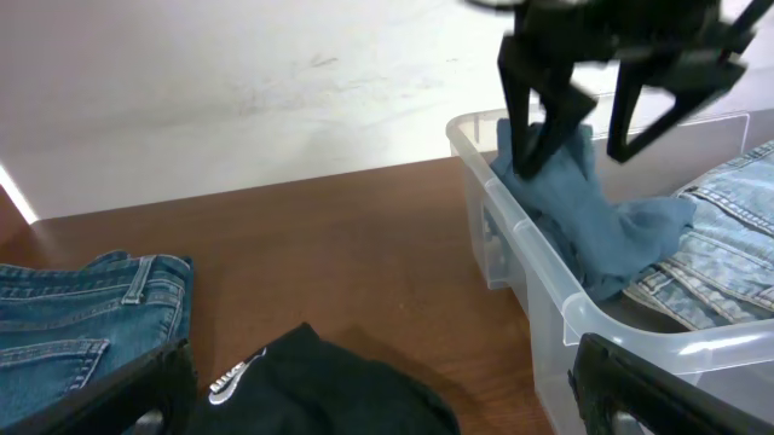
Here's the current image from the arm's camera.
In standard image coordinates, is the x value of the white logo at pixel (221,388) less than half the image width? yes
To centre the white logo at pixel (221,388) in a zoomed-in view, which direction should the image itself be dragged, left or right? right
